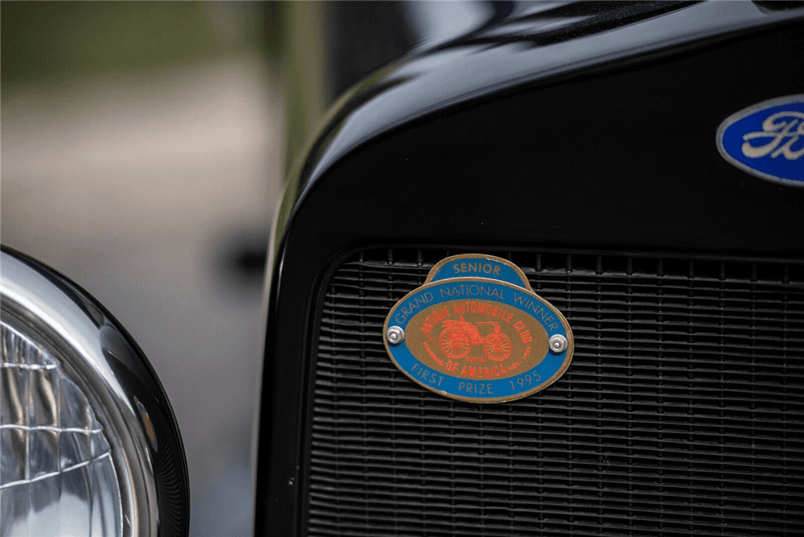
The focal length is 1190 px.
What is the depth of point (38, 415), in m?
0.512
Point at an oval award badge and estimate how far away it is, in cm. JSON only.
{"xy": [477, 332], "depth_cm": 51.2}
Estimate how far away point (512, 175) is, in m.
0.493
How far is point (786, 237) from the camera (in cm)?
48.4
